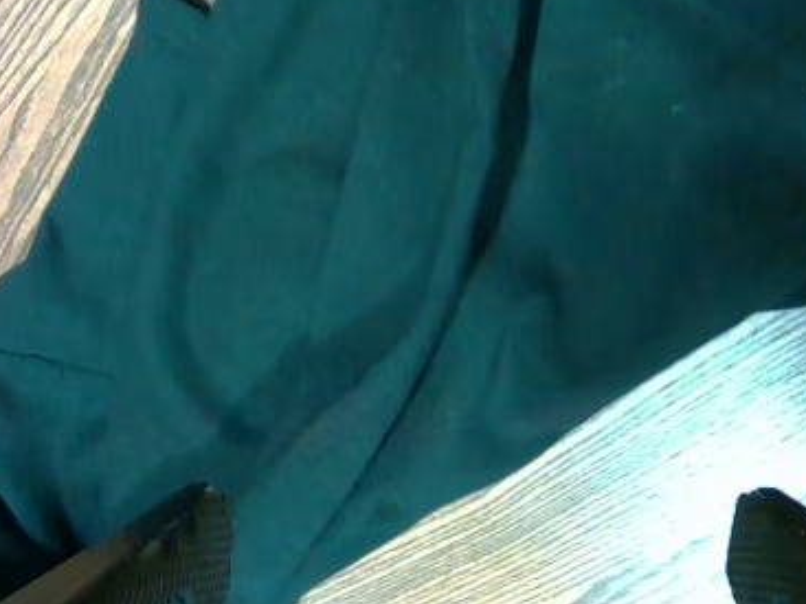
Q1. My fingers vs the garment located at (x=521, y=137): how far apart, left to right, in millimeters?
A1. right 12 mm

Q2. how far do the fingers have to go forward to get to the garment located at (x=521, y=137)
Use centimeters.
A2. ~14.9 cm

